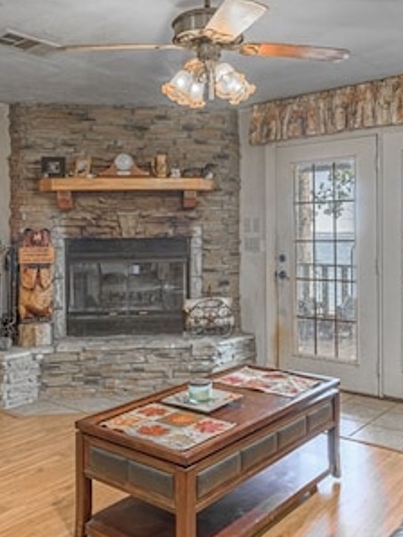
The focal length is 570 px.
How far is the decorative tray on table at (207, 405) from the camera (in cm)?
275.0
